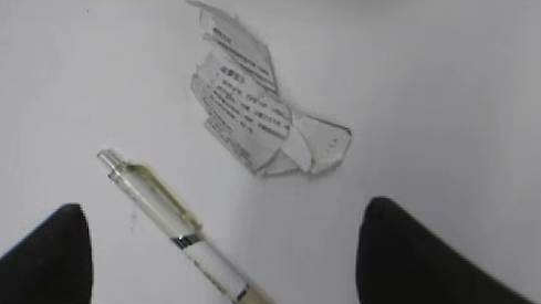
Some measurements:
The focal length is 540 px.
- Given the gripper's current pointing direction, how far ahead of the fingertips is the paper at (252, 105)? In centimetres, please. Answer in JSON.
- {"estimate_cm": 11.2}
- For the gripper to line up with the cream pen, what vertical move in the gripper's frame is needed? In centimetres, please. Answer in JSON. Use signs: + is up.
- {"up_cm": -8.7}
- So is the paper left of the fingers, or right of them? Answer in JSON.
- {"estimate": "right"}
- how far is the cream pen off the gripper centerline, left or right? In centimetres, please. Answer in JSON. Count right as positive.
- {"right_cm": -0.6}
- How far in front of the tool tip does the cream pen sit along the gripper's pointing direction, ignoring sideways offset? In centimetres, please. Answer in JSON.
- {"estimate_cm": 10.4}
